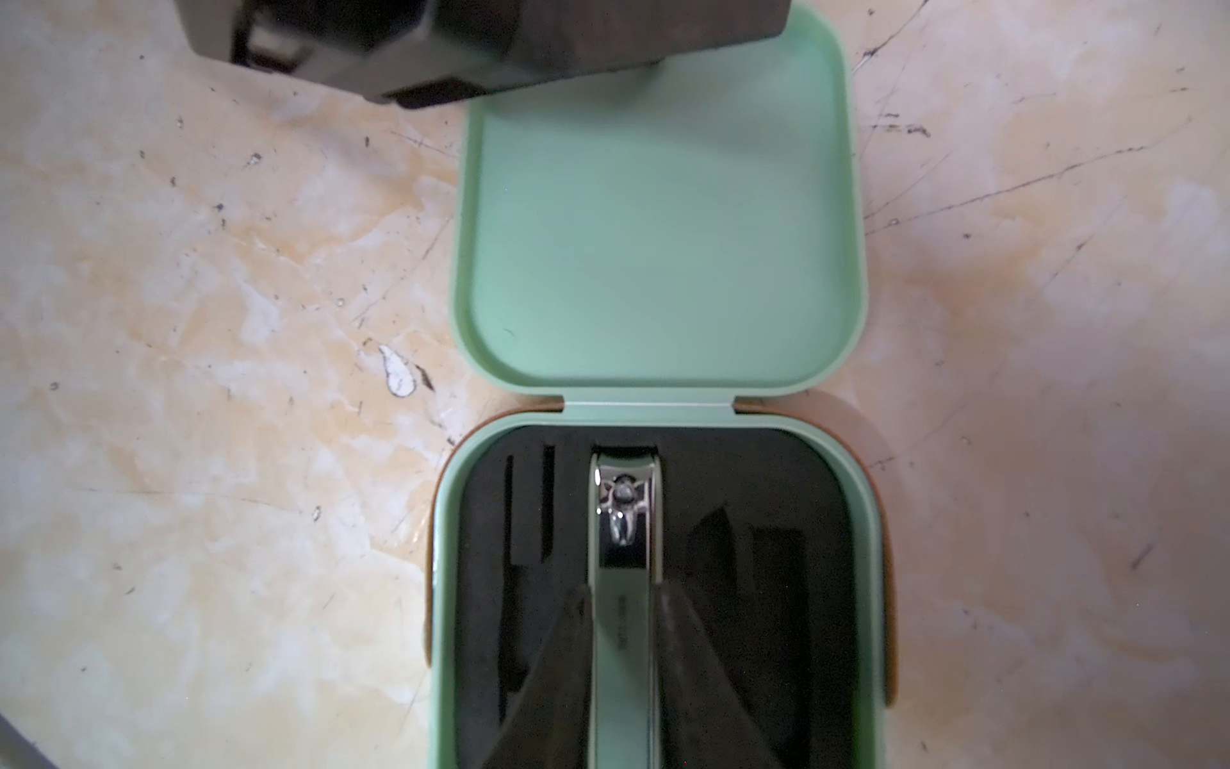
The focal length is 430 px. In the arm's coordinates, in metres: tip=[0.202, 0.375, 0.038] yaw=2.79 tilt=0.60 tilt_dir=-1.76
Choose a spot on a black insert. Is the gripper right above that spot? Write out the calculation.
Black insert: pixel (732, 479)
Spot straight below the gripper: (624, 599)
Error right in the image ≈ 0.028 m
Error up in the image ≈ 0.028 m
Image right, in the arm's axes = (cos(yaw), sin(yaw)) = (cos(2.79), sin(2.79)) = (-0.939, 0.344)
Image up, in the arm's axes = (-sin(yaw), cos(yaw)) = (-0.344, -0.939)
Move = error right × image right + error up × image up = 0.028 × (-0.939, 0.344) + 0.028 × (-0.344, -0.939) = (-0.036, -0.017) m
Target = tip + move = (0.202, 0.375) + (-0.036, -0.017) = (0.166, 0.358) m
Length of the move = √((-0.036)² + (-0.017)²) = 0.040 m
Lined up (within 0.02 m)? 0.040 ≥ 0.02, so no
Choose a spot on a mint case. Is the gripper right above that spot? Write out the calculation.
Mint case: pixel (865, 566)
Spot straight below the gripper: (624, 599)
Error right in the image ≈ 0.062 m
Error up in the image ≈ 0.009 m
Image right, in the arm's axes = (cos(yaw), sin(yaw)) = (cos(2.79), sin(2.79)) = (-0.939, 0.344)
Image up, in the arm's axes = (-sin(yaw), cos(yaw)) = (-0.344, -0.939)
Move = error right × image right + error up × image up = 0.062 × (-0.939, 0.344) + 0.009 × (-0.344, -0.939) = (-0.061, 0.013) m
Target = tip + move = (0.202, 0.375) + (-0.061, 0.013) = (0.141, 0.388) m
Length of the move = √((-0.061)² + 0.013²) = 0.062 m
Lined up (within 0.02 m)? 0.062 ≥ 0.02, so no
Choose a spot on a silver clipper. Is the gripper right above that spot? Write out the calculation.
Silver clipper: pixel (625, 532)
Spot straight below the gripper: (624, 599)
Error right in the image ≈ 0.000 m
Error up in the image ≈ 0.016 m
Image right, in the arm's axes = (cos(yaw), sin(yaw)) = (cos(2.79), sin(2.79)) = (-0.939, 0.344)
Image up, in the arm's axes = (-sin(yaw), cos(yaw)) = (-0.344, -0.939)
Move = error right × image right + error up × image up = 0.000 × (-0.939, 0.344) + 0.016 × (-0.344, -0.939) = (-0.006, -0.015) m
Target = tip + move = (0.202, 0.375) + (-0.006, -0.015) = (0.196, 0.360) m
Length of the move = √((-0.006)² + (-0.015)²) = 0.016 m
Lined up (within 0.02 m)? 0.016 < 0.02, so yes
